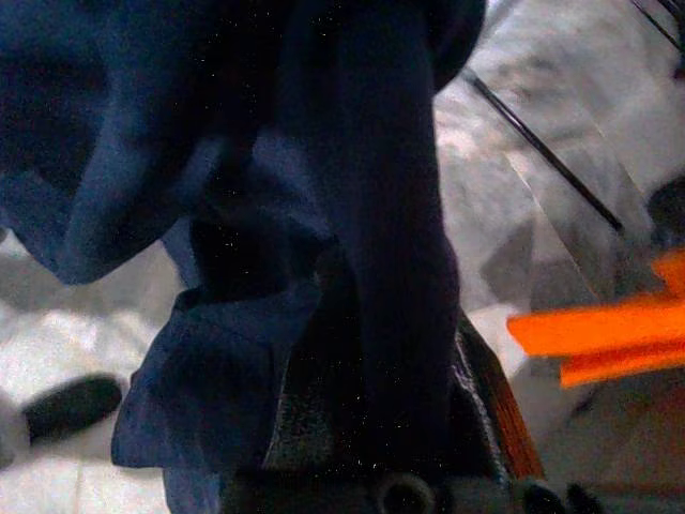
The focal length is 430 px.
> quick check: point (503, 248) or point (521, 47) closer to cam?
Point (503, 248).
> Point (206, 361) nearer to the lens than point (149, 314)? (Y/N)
Y.
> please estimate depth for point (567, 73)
106.1 cm.
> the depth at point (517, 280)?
85.1 cm.
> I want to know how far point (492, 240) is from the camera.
85.7 cm.
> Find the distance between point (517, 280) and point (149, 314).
66.3 cm.
